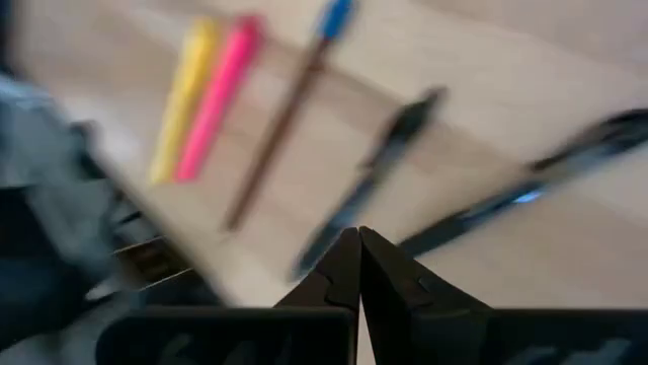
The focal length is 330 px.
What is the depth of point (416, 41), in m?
0.160
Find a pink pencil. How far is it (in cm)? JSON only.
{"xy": [244, 40], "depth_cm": 20.9}
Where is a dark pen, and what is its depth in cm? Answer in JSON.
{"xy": [618, 135], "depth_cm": 12.3}
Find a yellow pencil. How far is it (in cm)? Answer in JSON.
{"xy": [192, 71], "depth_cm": 23.5}
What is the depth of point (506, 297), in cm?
14.8
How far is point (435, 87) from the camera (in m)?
0.157
